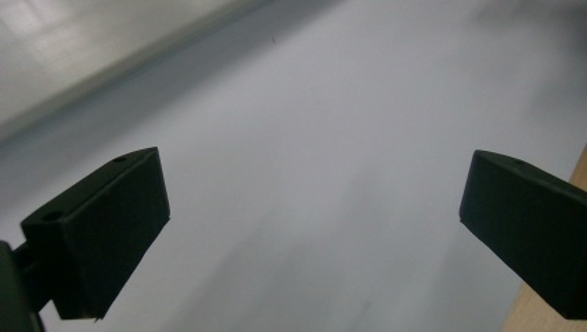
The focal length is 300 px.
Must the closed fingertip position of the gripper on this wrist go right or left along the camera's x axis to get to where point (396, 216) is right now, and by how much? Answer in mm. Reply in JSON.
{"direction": "right", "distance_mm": 40}

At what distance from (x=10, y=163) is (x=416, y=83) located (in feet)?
0.787

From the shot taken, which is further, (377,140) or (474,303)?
(377,140)

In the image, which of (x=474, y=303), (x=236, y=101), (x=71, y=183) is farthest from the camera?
(x=236, y=101)

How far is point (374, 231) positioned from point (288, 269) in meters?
0.043

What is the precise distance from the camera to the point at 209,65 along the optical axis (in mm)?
203

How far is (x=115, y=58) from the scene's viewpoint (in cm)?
18.5

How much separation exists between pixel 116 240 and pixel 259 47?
0.587 feet

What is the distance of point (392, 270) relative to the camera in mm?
129

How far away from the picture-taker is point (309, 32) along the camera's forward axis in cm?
22.7

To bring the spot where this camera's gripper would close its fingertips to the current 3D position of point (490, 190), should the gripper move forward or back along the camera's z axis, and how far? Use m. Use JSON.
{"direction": "back", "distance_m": 0.033}

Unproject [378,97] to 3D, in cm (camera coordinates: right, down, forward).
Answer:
(5.4, -4.3, 18.9)

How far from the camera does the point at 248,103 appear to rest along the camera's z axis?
0.606 ft

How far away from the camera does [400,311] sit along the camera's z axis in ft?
0.394

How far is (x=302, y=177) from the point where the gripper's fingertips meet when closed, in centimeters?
4.5

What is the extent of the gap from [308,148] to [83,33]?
17.1 centimetres

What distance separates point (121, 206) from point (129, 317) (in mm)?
73

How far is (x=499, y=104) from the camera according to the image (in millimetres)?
189

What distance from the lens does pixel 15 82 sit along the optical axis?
172mm

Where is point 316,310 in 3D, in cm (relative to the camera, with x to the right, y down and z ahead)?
(0.9, 5.8, 12.0)

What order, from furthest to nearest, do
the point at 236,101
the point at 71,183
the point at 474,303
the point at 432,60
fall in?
the point at 432,60 → the point at 236,101 → the point at 71,183 → the point at 474,303

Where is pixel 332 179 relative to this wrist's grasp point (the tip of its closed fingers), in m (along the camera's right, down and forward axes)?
(0.010, 0.005, 0.043)

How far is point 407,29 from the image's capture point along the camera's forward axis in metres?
0.232

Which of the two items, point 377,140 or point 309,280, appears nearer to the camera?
point 309,280

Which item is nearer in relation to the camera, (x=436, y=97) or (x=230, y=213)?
(x=230, y=213)

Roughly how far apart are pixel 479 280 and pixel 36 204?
20.8 cm

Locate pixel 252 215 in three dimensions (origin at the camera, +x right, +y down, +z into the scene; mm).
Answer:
(-19, 23, 143)
